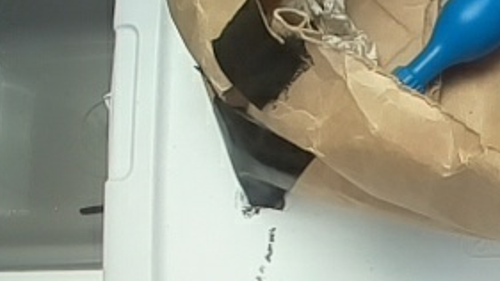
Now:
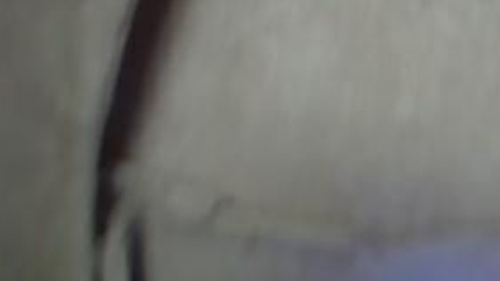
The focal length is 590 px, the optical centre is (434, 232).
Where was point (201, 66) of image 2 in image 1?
out of view
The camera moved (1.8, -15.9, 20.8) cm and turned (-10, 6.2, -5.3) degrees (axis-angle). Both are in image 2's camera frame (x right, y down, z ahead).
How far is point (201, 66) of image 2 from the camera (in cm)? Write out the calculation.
Match in image 1: out of view, so can't triangulate
Depth by eye ≈ 6.2 cm
